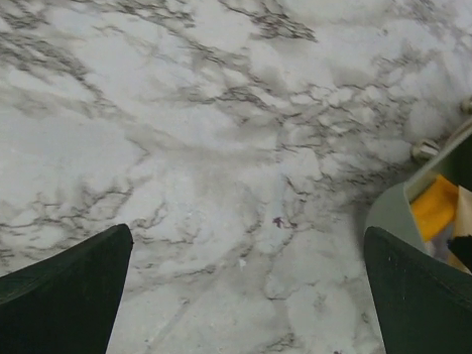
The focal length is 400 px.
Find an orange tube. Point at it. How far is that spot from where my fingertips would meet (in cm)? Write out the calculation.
Where the fingertips would meet: at (246, 235), depth: about 14.9 cm
Orange tube: at (432, 206), depth: about 36.8 cm
Forward = object depth - fingertip depth = 36.8 - 14.9 = 21.9 cm
Right of the fingertips: about 16.3 cm
Down from the fingertips: about 0.1 cm
Total distance = sqrt(forward^2 + right^2 + down^2) = sqrt(21.9^2 + 16.3^2 + 0.1^2) = 27.3 cm
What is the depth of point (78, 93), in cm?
24.6
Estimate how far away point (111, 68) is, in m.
0.258
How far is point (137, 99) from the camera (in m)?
0.267
